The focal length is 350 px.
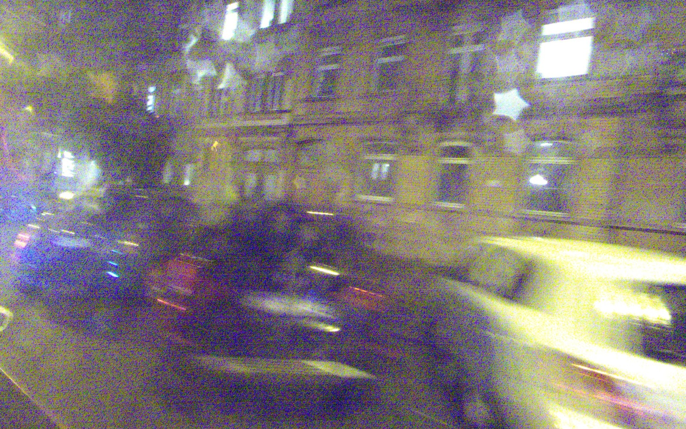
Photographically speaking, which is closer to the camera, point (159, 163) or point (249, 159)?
point (249, 159)

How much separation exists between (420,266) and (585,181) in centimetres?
536

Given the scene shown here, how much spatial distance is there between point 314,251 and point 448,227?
938 cm

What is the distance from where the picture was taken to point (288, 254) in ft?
8.45

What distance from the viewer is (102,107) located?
1673 cm

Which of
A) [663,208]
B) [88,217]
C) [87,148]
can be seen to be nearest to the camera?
[88,217]

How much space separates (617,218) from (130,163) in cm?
1916

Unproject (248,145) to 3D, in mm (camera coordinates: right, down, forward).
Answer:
(-4391, -3475, 16148)

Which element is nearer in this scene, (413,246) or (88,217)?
(88,217)

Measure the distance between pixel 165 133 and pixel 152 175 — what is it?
244 cm

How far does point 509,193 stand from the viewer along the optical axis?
408 inches

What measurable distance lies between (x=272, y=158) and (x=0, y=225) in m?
10.7

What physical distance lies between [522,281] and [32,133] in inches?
1385

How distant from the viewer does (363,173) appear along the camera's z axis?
14.3m

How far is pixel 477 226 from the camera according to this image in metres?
10.8

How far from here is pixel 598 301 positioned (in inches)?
69.1

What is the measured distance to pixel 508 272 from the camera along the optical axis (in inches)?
106

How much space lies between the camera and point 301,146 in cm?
1499

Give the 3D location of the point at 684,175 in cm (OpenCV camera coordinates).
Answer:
(800, -110, 830)

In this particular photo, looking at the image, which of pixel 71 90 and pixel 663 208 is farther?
pixel 71 90

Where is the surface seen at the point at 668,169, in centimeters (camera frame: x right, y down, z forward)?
(778, -127, 846)

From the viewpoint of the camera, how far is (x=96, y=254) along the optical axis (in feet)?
13.9

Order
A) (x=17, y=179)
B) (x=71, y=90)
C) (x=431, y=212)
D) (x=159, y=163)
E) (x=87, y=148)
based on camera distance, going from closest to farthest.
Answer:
1. (x=431, y=212)
2. (x=87, y=148)
3. (x=159, y=163)
4. (x=17, y=179)
5. (x=71, y=90)
